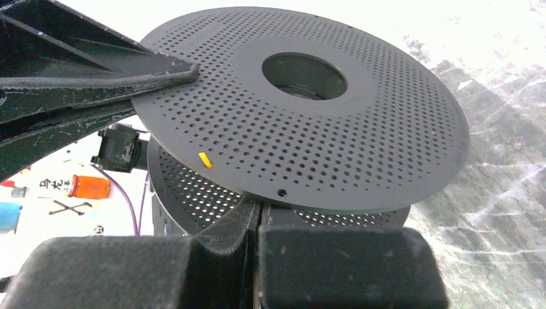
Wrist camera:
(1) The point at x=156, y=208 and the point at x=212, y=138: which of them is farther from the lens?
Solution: point at x=156, y=208
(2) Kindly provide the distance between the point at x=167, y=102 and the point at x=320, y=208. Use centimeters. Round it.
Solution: 9
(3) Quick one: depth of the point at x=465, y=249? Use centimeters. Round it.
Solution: 20
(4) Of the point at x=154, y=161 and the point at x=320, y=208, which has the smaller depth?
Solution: point at x=320, y=208
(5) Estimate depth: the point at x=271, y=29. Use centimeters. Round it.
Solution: 19
